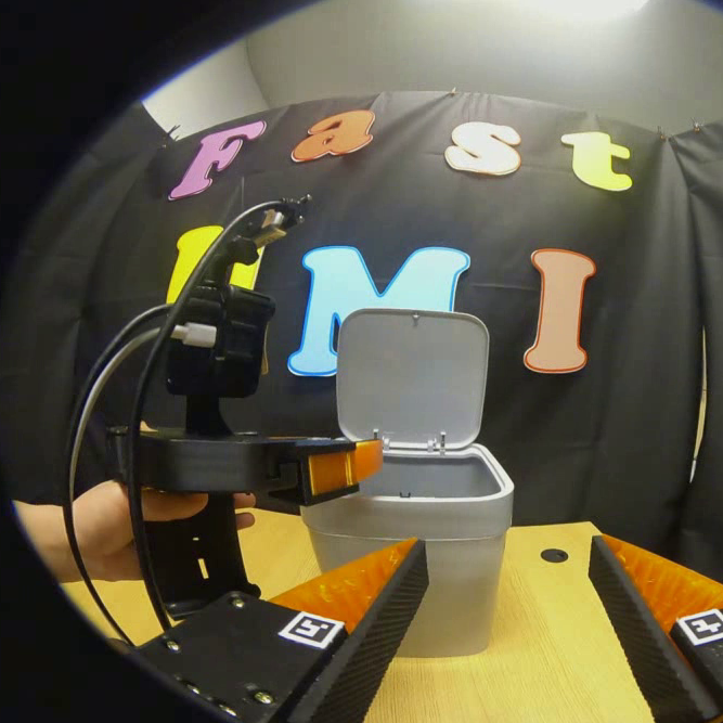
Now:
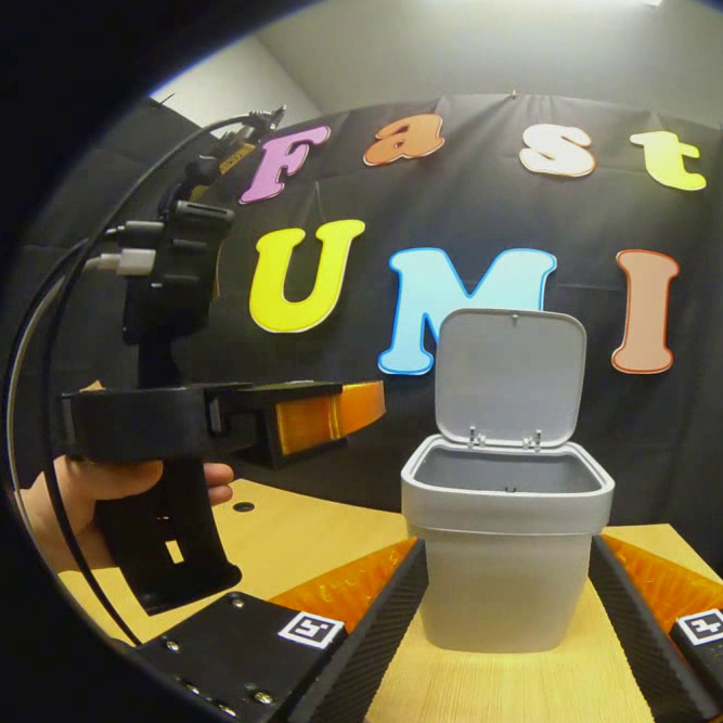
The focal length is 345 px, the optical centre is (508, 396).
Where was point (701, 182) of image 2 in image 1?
[627, 183]
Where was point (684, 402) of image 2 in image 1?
[598, 401]
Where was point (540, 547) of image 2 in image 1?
[443, 553]
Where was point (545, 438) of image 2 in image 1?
[450, 440]
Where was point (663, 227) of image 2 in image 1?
[583, 226]
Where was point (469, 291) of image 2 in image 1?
[380, 290]
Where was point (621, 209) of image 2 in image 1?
[541, 208]
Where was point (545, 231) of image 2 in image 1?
[461, 229]
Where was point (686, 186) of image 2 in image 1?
[611, 187]
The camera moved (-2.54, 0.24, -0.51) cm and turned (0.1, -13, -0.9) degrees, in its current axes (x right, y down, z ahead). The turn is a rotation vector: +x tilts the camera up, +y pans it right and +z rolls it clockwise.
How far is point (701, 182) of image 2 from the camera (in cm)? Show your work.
Match in image 1: (627, 183)
Lens distortion: too large to triangulate
Depth: about 62.8 cm
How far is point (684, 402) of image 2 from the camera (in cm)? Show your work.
Match in image 1: (598, 401)
Lens distortion: too large to triangulate
Depth: about 71.6 cm
